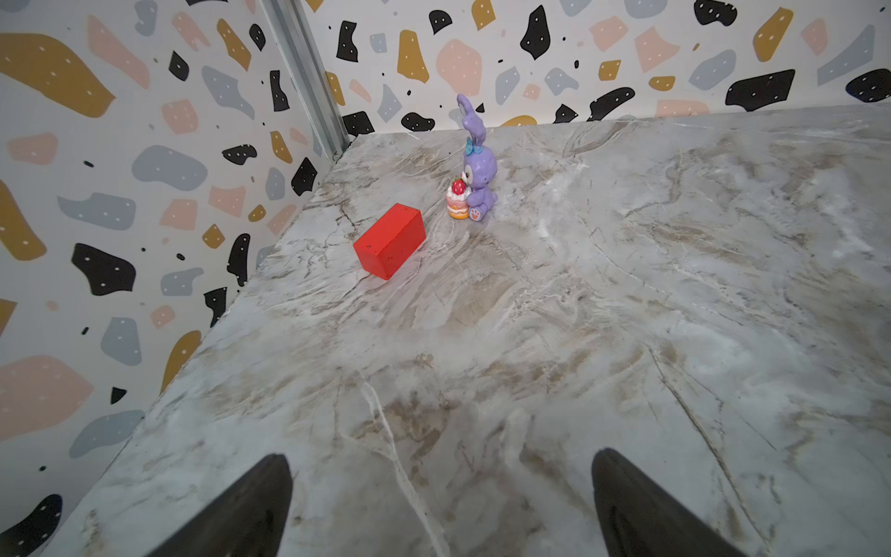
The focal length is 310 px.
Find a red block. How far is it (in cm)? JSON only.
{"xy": [394, 236], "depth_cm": 24.8}
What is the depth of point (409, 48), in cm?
37.3
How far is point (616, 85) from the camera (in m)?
0.351
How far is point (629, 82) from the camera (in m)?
0.346
